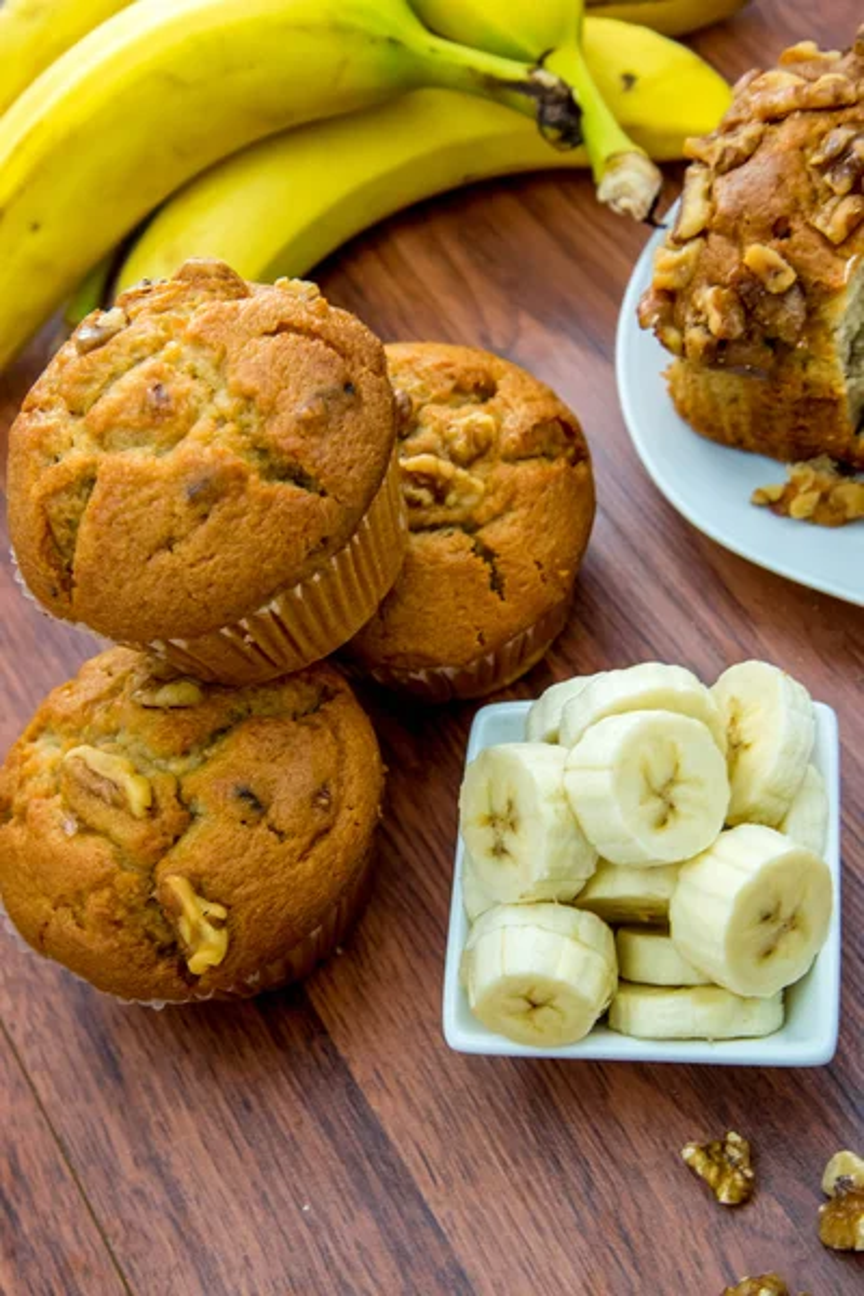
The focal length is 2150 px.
> Determine the distance from the sliced banana at pixel [752, 910] to the banana nut muffin at pixel [478, 525]. (in cm) Answer in JSON.
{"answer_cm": 11.0}
> Estimate the camera's range to the walnut piece at pixel [195, 923]. (in cm) Answer in JSON.
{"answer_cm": 42.9}
> Where along the depth axis is the whole banana at pixel [409, 163], counting from the camera? (in cm) Answer in JSON.
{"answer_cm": 55.2}
> Report the depth value at the muffin paper liner at pixel [305, 605]. (in cm) Answer in JSON.
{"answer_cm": 43.1}
> Judging by depth only, is the banana nut muffin at pixel [478, 525] nearer to the viewer than the sliced banana at pixel [752, 910]? Answer in JSON.
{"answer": false}
> camera to the white square bowl distance pls
(in cm) Answer in JSON.
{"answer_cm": 41.9}
> What's the depth to the point at [638, 1091]? (in cm) Answer in JSON.
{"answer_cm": 44.6}
